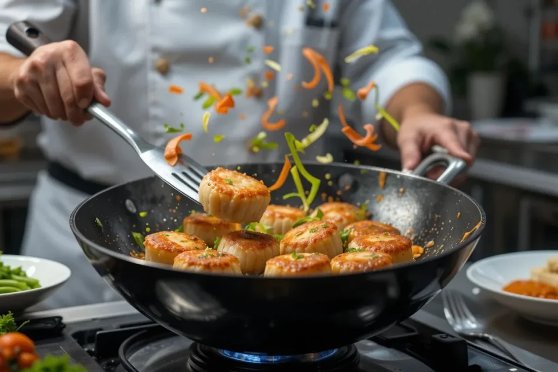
more distant of the fork at [143, 147] / the black wok at [277, 297] ... the fork
relative depth the white planter at [485, 94] wrt the spot at [314, 237] ... 1.784 m
the seared scallop at [233, 196] camera depth ... 0.845 m
depth to the chopped green onion at [302, 172] ... 0.960 m
depth to the spot at [509, 80] ... 2.698 m
the spot at [542, 286] or the spot at [105, 5] farther away ... the spot at [105, 5]
